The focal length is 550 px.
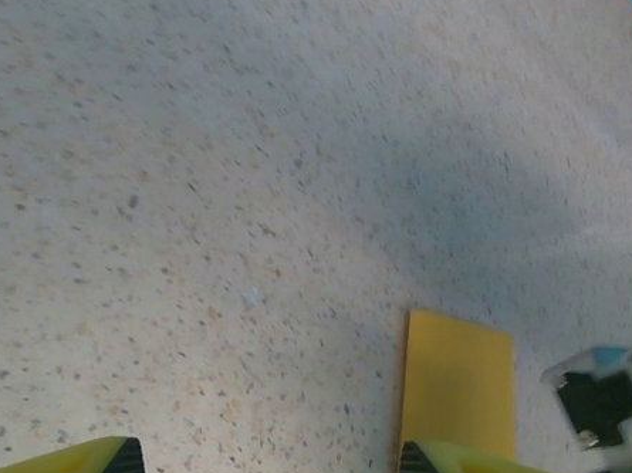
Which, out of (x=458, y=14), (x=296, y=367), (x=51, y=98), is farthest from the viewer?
(x=458, y=14)

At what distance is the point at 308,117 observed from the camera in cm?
27.5

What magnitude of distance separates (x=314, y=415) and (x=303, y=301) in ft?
0.169

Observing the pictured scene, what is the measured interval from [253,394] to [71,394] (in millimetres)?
75

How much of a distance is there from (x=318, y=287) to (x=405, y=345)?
63 millimetres

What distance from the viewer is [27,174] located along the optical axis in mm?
188

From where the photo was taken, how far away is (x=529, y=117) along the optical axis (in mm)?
399

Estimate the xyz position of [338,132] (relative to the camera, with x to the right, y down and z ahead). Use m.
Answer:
(0.011, -0.052, 0.285)

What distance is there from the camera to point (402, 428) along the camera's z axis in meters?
0.278

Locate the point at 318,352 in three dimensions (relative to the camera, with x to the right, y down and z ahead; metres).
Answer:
(0.001, 0.054, 0.254)

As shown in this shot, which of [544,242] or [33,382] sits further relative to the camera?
[544,242]

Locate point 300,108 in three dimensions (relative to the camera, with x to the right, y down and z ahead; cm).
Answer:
(-0.8, -6.2, 27.2)

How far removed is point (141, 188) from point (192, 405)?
0.088 m

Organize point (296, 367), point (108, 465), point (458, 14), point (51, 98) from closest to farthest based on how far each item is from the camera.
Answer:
point (108, 465)
point (51, 98)
point (296, 367)
point (458, 14)

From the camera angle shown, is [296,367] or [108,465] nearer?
[108,465]

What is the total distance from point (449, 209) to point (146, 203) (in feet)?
0.604

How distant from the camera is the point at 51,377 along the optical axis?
18.1 centimetres

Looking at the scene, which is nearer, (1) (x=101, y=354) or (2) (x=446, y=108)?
(1) (x=101, y=354)

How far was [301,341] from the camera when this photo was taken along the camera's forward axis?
249mm

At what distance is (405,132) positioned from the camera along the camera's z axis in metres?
0.317

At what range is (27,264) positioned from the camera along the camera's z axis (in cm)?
18.3

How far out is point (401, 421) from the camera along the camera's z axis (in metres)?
0.279

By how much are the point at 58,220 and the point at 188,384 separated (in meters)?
0.079
